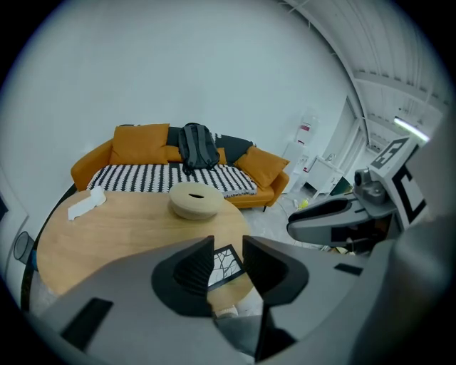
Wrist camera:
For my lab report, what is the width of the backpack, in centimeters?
32.5 cm
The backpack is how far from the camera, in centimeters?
91.3 cm
